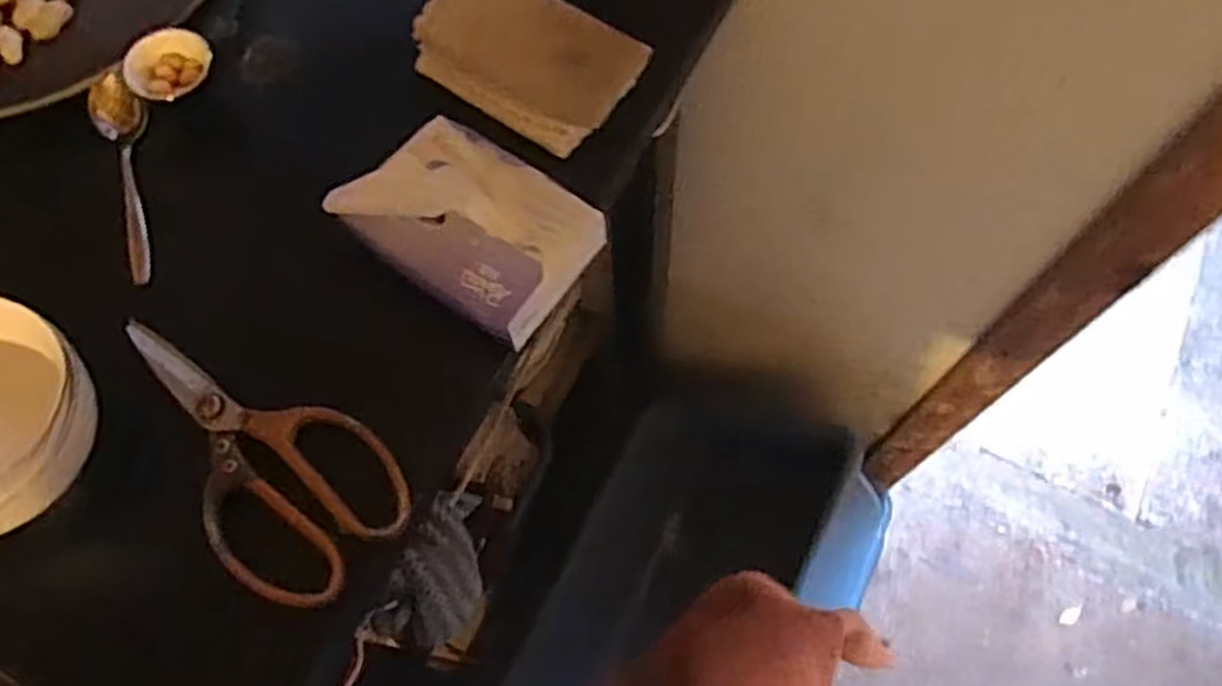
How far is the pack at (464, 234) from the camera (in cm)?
49.4
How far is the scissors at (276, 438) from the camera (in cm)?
45.9
